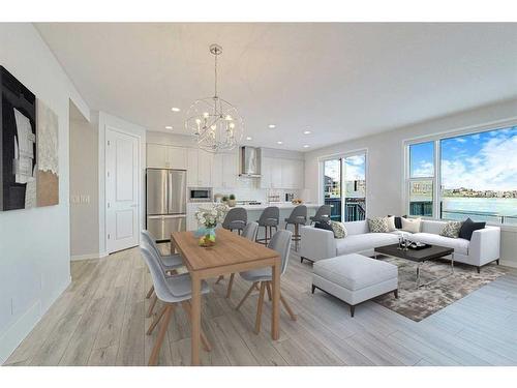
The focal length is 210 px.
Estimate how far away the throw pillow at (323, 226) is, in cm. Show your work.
Opposite edges: (314, 223), (332, 226)
Actual span: about 30.5 cm
Apparent span = sqrt((332 - 314)^2 + (226 - 223)^2) = 18 px
Distance from the camera = focal length * actual span / apparent span = 210 * 30.5 / 18 = 355.8 cm
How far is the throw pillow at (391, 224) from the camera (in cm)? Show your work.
Opposite edges: (390, 215), (393, 231)
Actual span: about 32.7 cm
Apparent span = sqrt((393 - 390)^2 + (231 - 215)^2) = 16 px
Distance from the camera = focal length * actual span / apparent span = 210 * 32.7 / 16 = 429.2 cm
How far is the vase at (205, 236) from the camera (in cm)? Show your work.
Opposite edges: (206, 227), (206, 247)
Actual span: about 20.4 cm
Apparent span = 247 - 227 = 20 px
Distance from the camera = focal length * actual span / apparent span = 210 * 20.4 / 20 = 214.2 cm
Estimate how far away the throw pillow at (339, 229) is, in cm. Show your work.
Opposite edges: (338, 221), (338, 238)
Actual span: about 29.5 cm
Apparent span = 238 - 221 = 17 px
Distance from the camera = focal length * actual span / apparent span = 210 * 29.5 / 17 = 364.4 cm
